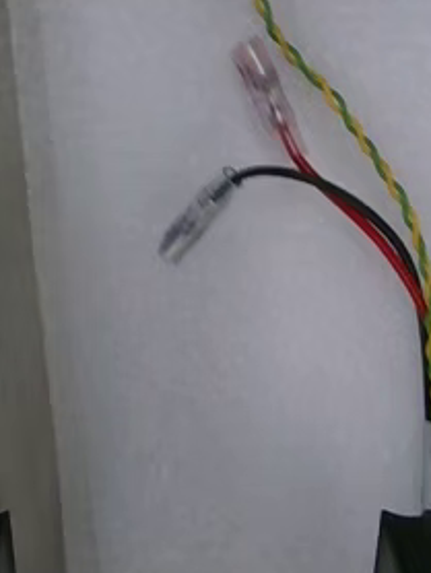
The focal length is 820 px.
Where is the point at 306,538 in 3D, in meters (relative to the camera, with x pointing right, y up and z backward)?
(0.019, -0.053, -0.187)

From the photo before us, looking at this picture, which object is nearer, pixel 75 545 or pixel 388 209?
pixel 388 209

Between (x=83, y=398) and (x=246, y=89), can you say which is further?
(x=83, y=398)

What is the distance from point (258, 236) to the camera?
0.161 metres

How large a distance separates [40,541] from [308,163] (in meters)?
0.100

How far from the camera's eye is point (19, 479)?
17.7 cm

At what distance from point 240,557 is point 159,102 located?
102mm

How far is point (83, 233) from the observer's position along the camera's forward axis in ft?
0.543

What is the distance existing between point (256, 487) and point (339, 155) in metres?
0.075

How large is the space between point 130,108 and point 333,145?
3.9cm

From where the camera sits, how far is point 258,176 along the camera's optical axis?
15.6cm

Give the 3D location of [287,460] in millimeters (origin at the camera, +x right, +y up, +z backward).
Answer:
(15, -36, -180)

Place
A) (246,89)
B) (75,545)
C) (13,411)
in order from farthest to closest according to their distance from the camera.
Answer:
(75,545), (13,411), (246,89)

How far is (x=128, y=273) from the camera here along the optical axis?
16.8 cm

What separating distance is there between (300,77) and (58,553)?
4.69 inches

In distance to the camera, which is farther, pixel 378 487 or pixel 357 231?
pixel 378 487

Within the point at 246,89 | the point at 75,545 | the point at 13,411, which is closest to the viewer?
the point at 246,89

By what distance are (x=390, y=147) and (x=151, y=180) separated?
0.152ft

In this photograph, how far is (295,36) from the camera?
14.4cm

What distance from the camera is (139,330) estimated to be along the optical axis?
17.2 cm

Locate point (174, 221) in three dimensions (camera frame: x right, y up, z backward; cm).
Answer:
(-0.8, 1.3, -16.2)

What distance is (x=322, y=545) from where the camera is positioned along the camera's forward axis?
0.187 meters

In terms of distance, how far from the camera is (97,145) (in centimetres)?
15.7
